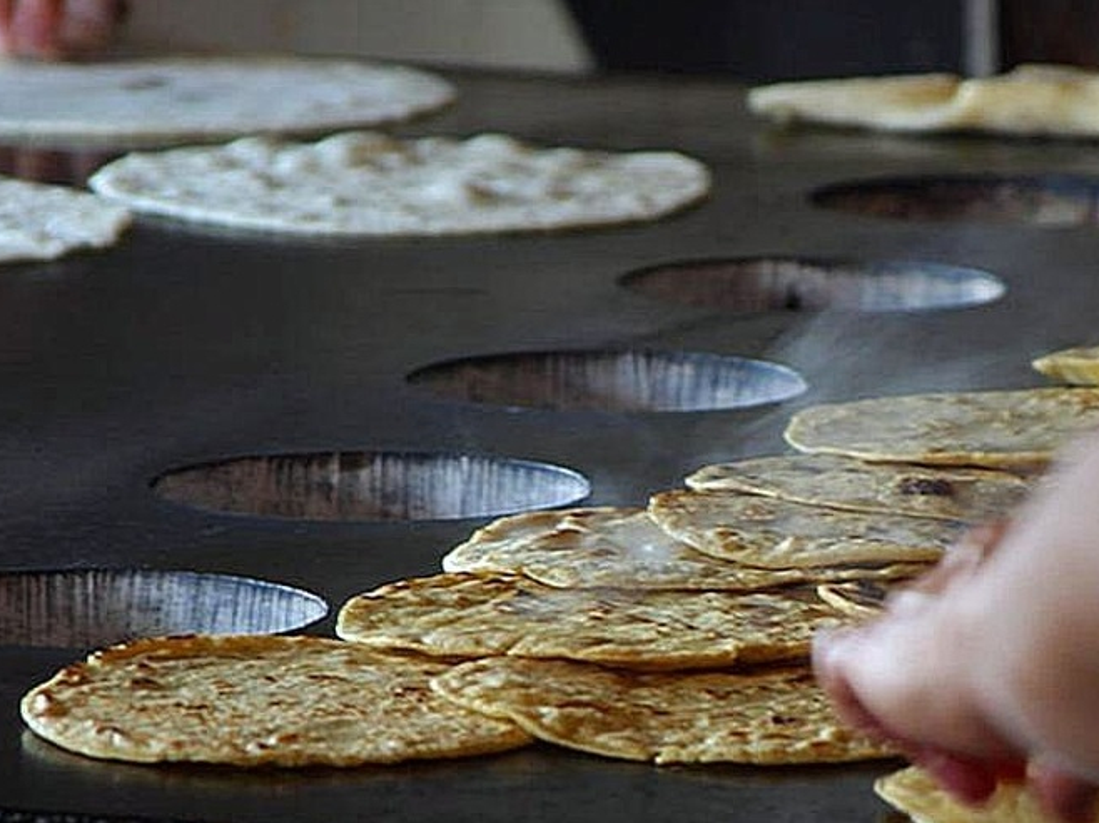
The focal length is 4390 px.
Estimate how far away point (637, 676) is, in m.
1.09
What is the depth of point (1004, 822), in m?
0.96
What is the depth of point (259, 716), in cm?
104.9
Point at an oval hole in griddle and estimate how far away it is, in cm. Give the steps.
Position in the image: (371, 488)
Endpoints: (156, 488), (588, 488)
Span in the image = 588 − 156 = 432 px
Actual span ≈ 13.4 cm
Depth = focal length × actual span / span in the image = 4390 × 13.4 / 432 = 136.2 cm
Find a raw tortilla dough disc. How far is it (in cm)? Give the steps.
Position in the image: (405, 187)
Endpoints: (91, 181), (705, 187)
Span in the image = √((705 − 91)² + (187 − 181)²) = 614 px
Actual span ≈ 26.4 cm
Depth = focal length × actual span / span in the image = 4390 × 26.4 / 614 = 188.8 cm
